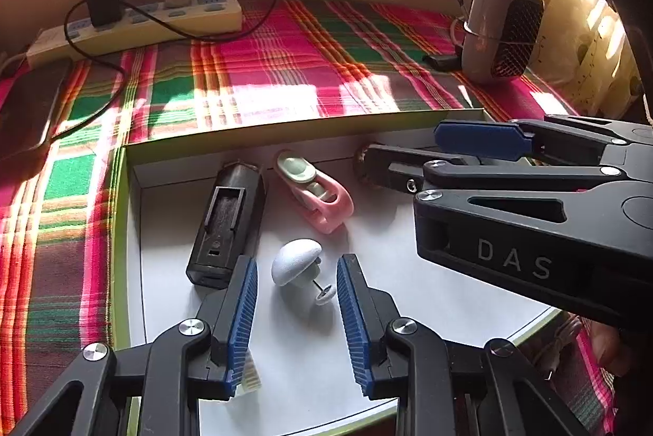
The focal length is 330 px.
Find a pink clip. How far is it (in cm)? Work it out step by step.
Position in the image: (326, 202)
Edges: (276, 155), (342, 221)
Apparent size = √((342 - 276)² + (221 - 155)²) = 93 px
True size ≈ 4.9 cm
Distance = focal length × true size / apparent size = 330 × 4.9 / 93 = 17.4 cm
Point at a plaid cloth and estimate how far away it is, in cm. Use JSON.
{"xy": [323, 43], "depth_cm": 32.9}
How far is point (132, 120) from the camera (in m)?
0.218
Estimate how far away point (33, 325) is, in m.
0.115
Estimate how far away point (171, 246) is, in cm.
15.6
